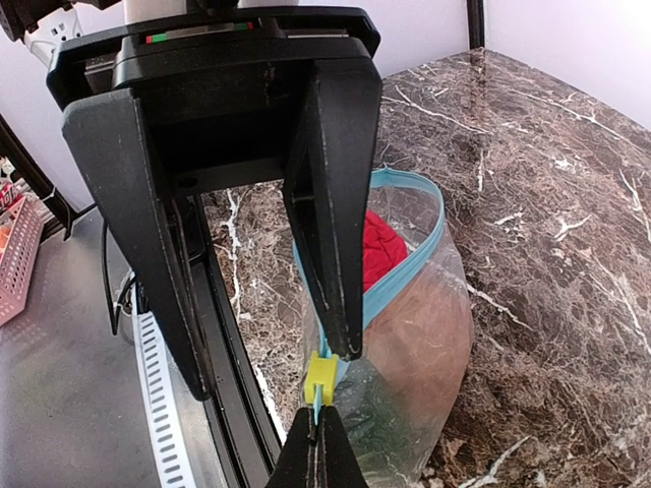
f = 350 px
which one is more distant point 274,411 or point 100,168 point 274,411
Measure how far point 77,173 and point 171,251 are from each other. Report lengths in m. 0.668
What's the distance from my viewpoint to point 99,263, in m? 0.479
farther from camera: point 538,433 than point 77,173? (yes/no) no
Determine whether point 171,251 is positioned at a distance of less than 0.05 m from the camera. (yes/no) no
